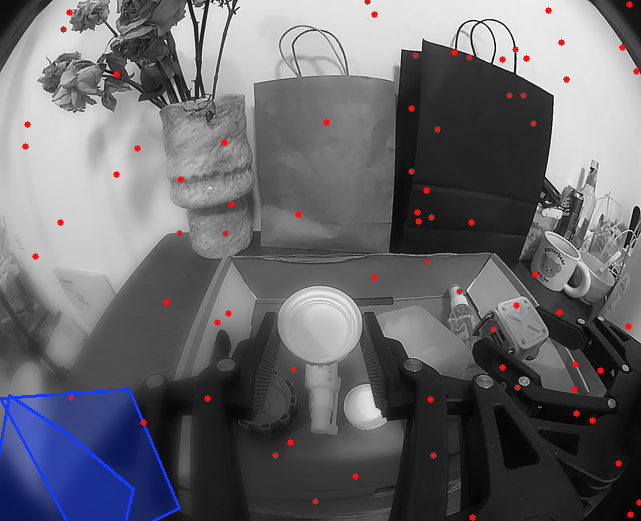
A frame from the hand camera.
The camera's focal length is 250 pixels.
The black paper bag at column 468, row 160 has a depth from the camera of 27 centimetres.
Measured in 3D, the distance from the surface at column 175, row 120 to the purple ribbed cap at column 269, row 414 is 32 centimetres.
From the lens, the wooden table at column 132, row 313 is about 26 centimetres away.
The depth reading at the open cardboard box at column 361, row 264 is 26 centimetres.
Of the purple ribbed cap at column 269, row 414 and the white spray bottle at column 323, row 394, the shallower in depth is the purple ribbed cap.
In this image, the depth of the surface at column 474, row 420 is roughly 5 centimetres.
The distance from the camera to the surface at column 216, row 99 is 23 centimetres.
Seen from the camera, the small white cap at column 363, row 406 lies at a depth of 17 centimetres.
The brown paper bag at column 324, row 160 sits 32 centimetres from the camera.
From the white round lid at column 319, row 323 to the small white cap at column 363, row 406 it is 11 centimetres.
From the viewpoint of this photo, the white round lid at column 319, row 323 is 11 centimetres away.
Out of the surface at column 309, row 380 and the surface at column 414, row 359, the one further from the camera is the surface at column 309, row 380.
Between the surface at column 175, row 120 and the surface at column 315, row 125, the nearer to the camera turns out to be the surface at column 175, row 120.
